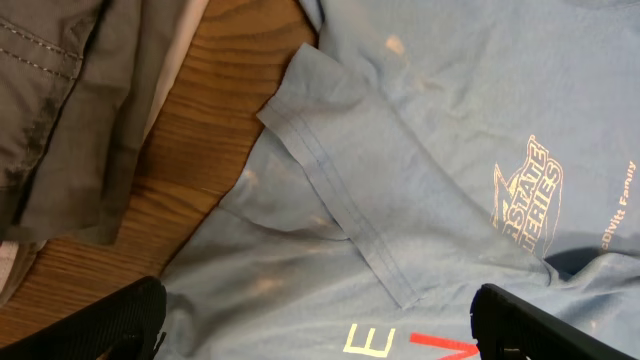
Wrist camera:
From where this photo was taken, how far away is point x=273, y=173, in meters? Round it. Point x=273, y=173 sits about 0.20 meters away.
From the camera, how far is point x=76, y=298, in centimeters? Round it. It's roughly 20 centimeters from the lens.
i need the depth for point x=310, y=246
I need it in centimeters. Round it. It's about 21 centimeters away.
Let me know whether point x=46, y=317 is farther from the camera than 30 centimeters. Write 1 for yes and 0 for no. 0
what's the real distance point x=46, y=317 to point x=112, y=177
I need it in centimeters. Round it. Roughly 12 centimeters in a straight line.
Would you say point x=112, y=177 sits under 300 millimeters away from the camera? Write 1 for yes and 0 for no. 1
